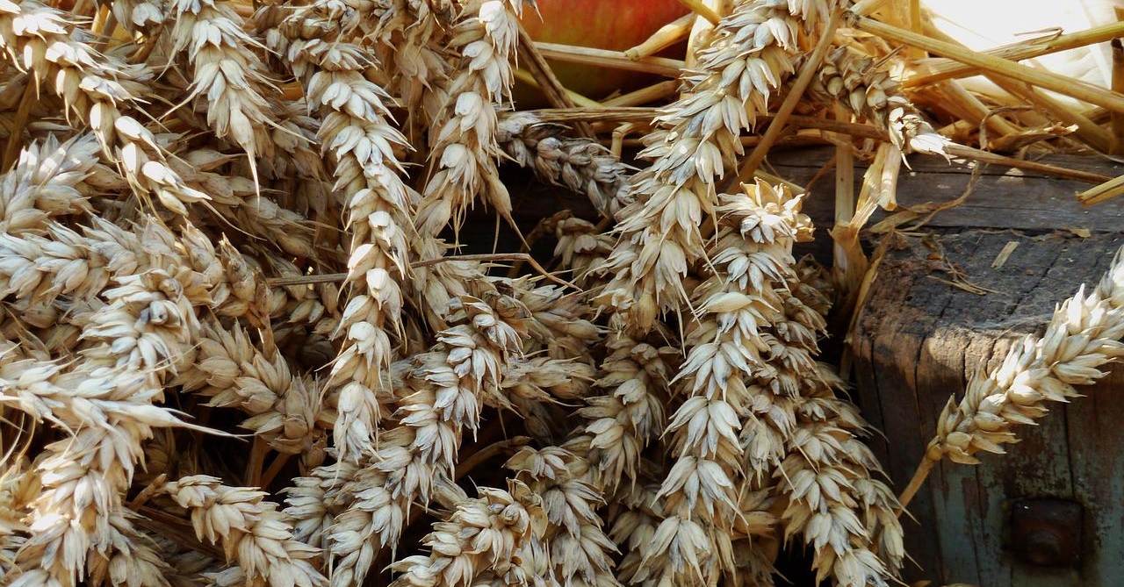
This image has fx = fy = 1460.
Let's figure out how wide the rusty metal fastener seen at (1047, 532) is. Report lengths in centimetres.
Answer: Around 1.8 centimeters.
Camera-to-rusty metal fastener seen at (1047, 532) range (centimetres)?
Answer: Around 34.2 centimeters.
